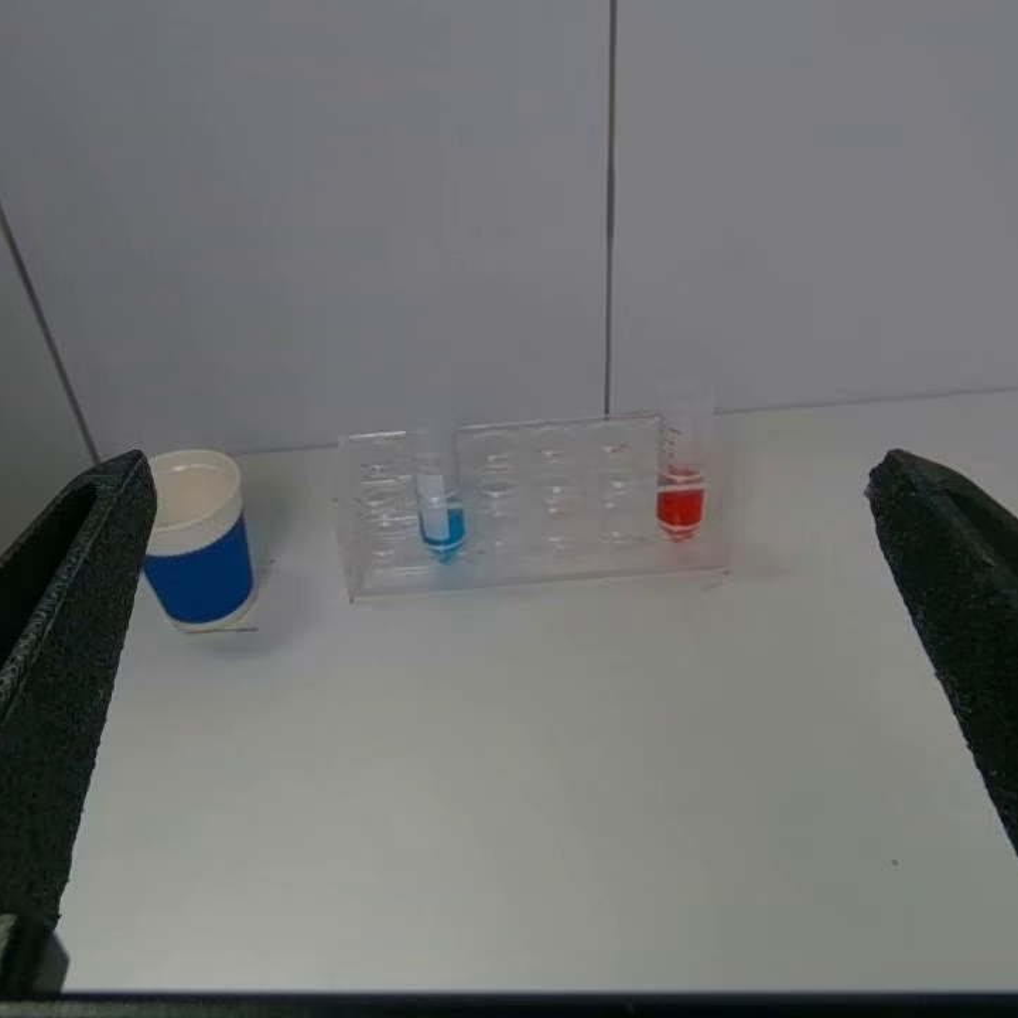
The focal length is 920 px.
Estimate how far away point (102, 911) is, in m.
0.42
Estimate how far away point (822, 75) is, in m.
0.55
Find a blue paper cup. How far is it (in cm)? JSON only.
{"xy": [197, 563], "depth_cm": 52.5}
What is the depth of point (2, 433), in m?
0.74
